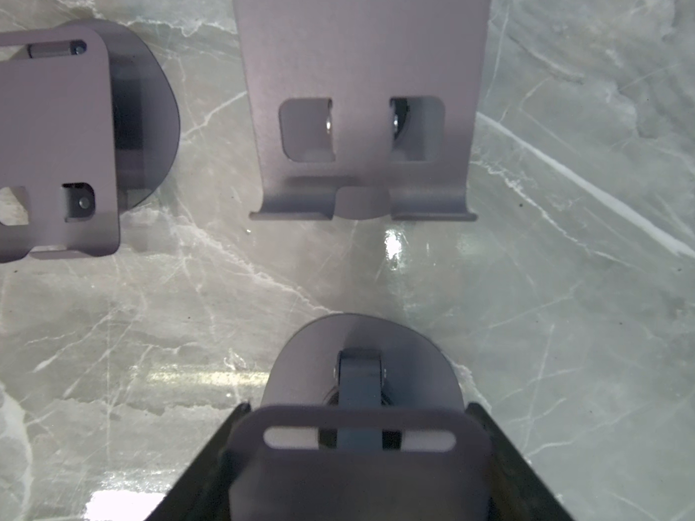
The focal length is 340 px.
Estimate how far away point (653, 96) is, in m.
0.144
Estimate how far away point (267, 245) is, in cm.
14.7
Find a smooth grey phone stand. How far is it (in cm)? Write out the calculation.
Location: (362, 18)
Edge pixels: (246, 79), (480, 79)
Span in pixels = 480 − 246 = 234 px
Actual span ≈ 5.9 cm
Depth = focal length × actual span / span in pixels = 340 × 5.9 / 234 = 8.6 cm
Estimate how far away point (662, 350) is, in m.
0.142
